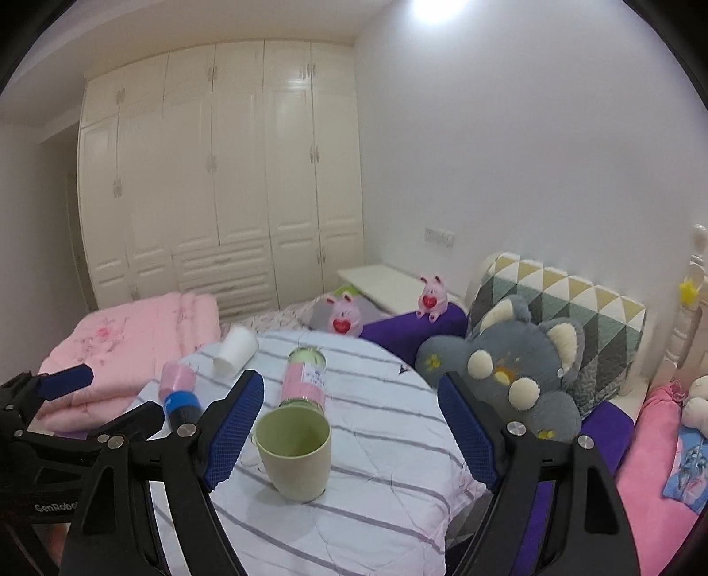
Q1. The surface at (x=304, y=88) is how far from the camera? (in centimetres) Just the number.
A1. 165.4

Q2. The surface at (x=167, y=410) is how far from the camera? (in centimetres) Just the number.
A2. 31.4

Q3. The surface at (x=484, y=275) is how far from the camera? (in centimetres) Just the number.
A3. 97.0

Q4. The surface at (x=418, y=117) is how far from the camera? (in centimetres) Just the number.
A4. 130.9

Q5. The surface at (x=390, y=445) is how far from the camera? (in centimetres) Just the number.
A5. 32.8

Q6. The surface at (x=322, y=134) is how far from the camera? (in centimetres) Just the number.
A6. 186.2

